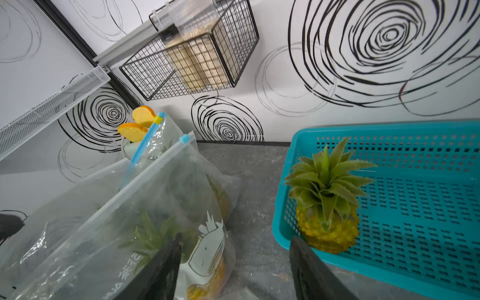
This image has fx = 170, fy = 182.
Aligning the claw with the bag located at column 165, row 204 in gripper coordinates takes 4 inches to the left and 3 inches down.
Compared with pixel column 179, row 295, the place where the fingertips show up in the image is higher.
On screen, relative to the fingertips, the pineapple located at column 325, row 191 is higher.
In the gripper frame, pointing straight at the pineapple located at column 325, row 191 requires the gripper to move down.
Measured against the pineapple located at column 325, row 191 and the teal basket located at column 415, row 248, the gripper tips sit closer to the pineapple.
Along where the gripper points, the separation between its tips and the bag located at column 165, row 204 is 5 inches.
